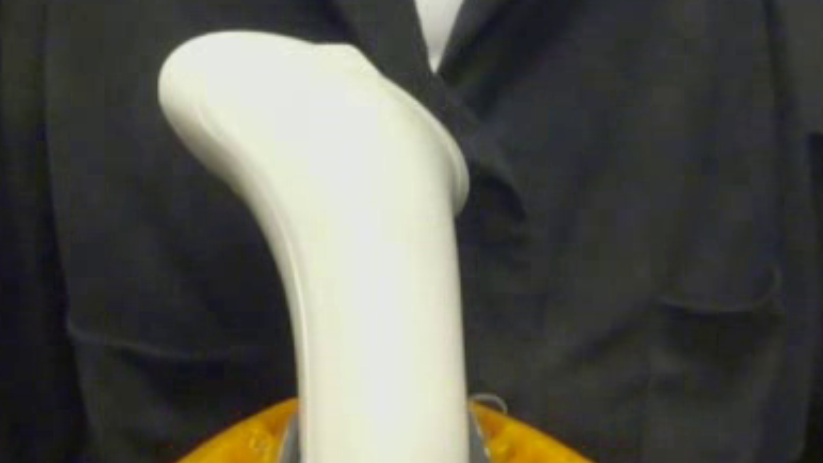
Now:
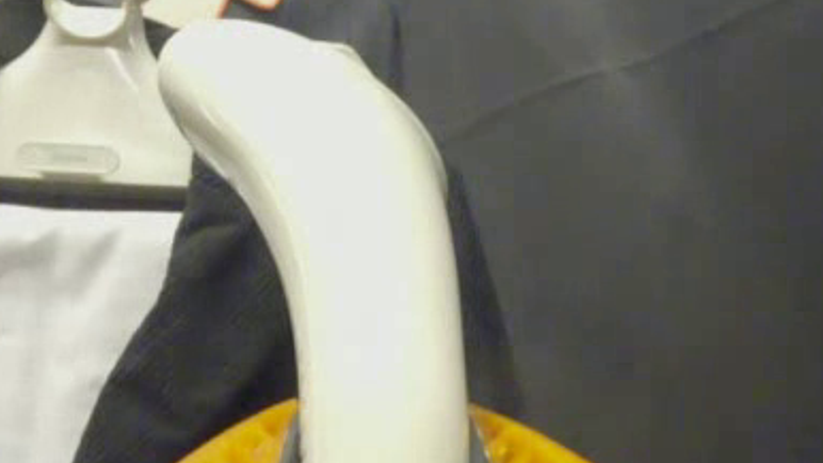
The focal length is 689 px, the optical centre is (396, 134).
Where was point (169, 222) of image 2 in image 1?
out of view
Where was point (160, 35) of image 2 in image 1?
out of view
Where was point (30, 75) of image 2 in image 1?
out of view
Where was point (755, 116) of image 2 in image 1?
out of view
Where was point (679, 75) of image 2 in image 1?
out of view
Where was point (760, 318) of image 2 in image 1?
out of view
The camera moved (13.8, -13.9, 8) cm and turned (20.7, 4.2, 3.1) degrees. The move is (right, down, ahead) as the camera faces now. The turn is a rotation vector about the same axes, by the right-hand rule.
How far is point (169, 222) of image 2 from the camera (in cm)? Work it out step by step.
Same point in image 1: out of view, so can't triangulate
Depth ~ 27.4 cm
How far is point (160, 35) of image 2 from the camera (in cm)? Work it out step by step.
Same point in image 1: out of view, so can't triangulate
Depth ~ 33.8 cm
